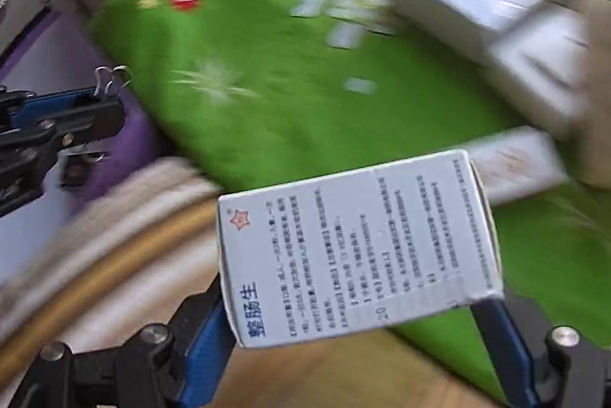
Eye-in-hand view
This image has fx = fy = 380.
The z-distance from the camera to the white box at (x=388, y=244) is 88 mm.
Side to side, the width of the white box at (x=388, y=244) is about 38 mm.
